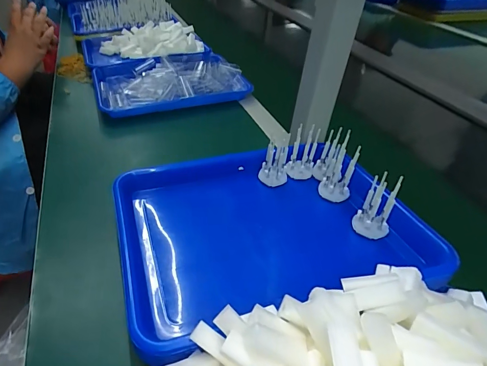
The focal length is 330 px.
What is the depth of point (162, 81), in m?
0.743
